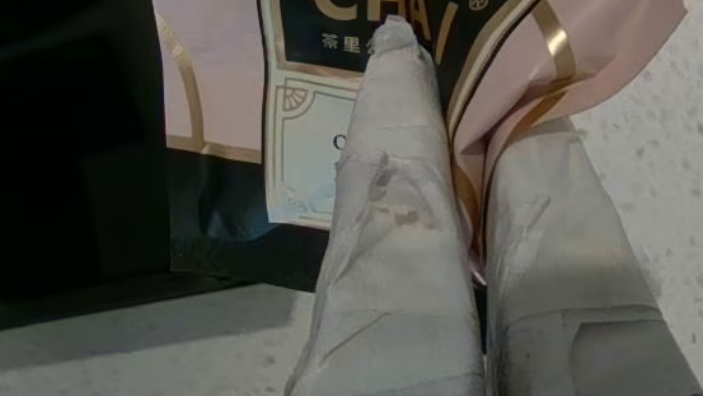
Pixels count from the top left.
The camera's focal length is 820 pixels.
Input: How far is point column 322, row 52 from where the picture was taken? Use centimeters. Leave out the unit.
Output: 12.2
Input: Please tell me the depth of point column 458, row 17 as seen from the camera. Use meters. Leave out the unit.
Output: 0.112
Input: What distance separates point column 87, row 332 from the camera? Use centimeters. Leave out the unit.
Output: 32.8
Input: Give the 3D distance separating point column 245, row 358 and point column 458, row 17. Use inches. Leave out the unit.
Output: 8.5
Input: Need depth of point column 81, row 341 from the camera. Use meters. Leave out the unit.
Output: 0.330
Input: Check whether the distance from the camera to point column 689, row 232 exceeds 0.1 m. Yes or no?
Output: Yes.
